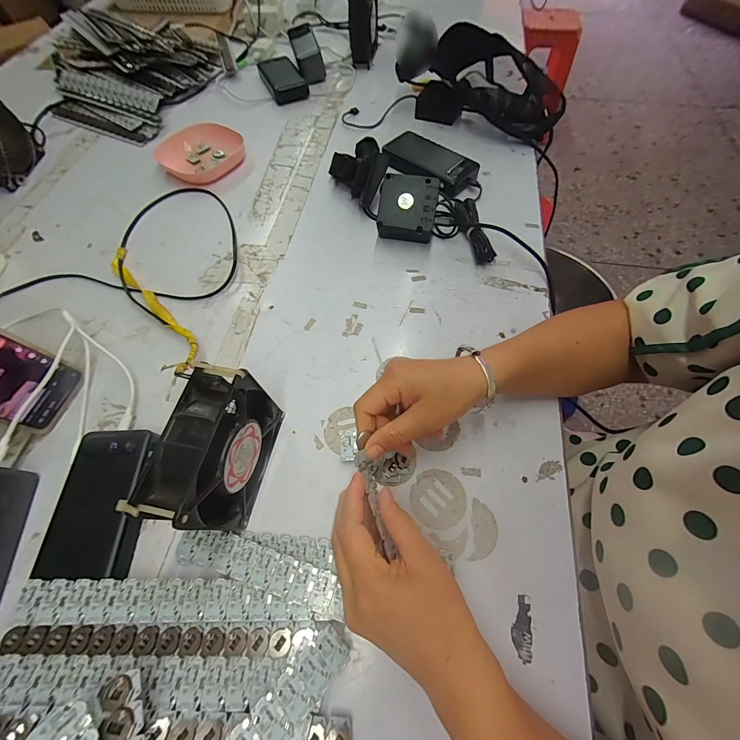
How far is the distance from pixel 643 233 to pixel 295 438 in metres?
1.916

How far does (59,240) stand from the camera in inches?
19.82

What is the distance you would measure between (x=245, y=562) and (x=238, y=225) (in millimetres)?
466

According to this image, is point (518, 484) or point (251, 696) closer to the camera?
point (251, 696)

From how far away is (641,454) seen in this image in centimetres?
23.8

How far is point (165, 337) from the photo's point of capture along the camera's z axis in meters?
0.411

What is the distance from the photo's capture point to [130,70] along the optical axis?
656mm

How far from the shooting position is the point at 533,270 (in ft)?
1.431

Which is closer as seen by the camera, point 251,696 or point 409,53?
point 251,696

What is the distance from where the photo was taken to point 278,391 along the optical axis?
0.370 meters

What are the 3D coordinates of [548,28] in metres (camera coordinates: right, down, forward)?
(0.832, -1.592, 1.482)

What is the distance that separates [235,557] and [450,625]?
19.1 centimetres

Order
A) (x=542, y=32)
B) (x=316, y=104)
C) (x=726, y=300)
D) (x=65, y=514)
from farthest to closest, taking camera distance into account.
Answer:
(x=542, y=32), (x=316, y=104), (x=65, y=514), (x=726, y=300)

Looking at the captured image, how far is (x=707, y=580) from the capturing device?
18.3cm

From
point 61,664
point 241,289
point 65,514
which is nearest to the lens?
point 61,664

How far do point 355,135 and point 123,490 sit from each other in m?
0.669

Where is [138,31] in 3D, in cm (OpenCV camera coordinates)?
(-49.5, -72.2, 67.9)

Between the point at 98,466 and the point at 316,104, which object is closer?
the point at 98,466

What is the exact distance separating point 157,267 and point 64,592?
39.7 cm

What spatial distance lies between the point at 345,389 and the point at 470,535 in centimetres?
19.5

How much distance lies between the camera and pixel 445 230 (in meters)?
0.462

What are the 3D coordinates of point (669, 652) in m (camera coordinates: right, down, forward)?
(0.171, 0.161, 0.182)

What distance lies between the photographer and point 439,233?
471 millimetres
